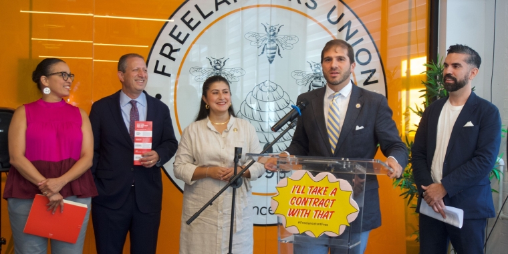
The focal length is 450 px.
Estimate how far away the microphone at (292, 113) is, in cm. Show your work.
Edge pixels: (305, 99), (275, 132)
Physical size across the view ≈ 22.9 cm
Size in pixels = sqrt((305 - 275)^2 + (132 - 99)^2) = 45 px
Distance = focal length * physical size / size in pixels = 450 * 22.9 / 45 = 229.0 cm
